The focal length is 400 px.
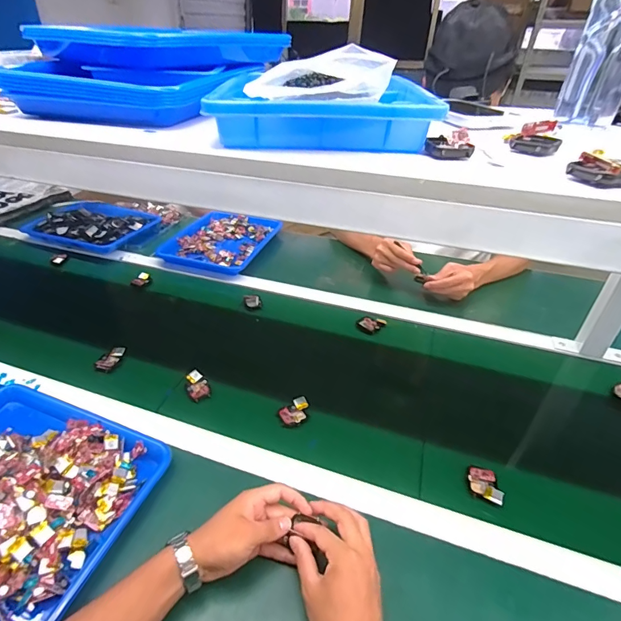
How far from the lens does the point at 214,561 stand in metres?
0.416

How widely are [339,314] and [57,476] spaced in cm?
55.4

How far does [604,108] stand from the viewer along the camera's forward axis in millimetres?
474

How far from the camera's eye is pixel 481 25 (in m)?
0.732

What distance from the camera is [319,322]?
0.848 metres

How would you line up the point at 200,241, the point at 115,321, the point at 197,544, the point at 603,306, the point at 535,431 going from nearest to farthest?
the point at 197,544 < the point at 603,306 < the point at 535,431 < the point at 200,241 < the point at 115,321

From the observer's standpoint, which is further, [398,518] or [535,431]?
[535,431]

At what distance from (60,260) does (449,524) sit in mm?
970

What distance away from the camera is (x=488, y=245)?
334mm

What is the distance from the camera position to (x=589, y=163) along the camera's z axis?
1.086ft

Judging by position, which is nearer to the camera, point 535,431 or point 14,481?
point 14,481

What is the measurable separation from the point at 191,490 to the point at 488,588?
368mm

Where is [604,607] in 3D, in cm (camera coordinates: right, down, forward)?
(29.9, 30.4, 45.1)

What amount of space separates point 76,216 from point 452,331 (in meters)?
1.010

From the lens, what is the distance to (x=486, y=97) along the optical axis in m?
0.769

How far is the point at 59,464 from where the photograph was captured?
50.6cm

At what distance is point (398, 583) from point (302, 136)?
1.610 feet

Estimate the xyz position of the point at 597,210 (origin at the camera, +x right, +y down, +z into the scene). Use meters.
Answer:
(0.207, -0.074, 0.308)

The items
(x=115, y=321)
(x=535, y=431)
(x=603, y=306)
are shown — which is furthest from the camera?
(x=115, y=321)

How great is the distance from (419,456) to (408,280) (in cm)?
48.9

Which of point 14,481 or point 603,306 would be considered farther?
point 603,306

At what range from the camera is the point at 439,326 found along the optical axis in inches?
33.37

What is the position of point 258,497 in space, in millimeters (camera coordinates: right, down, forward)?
(-61, 211, 460)
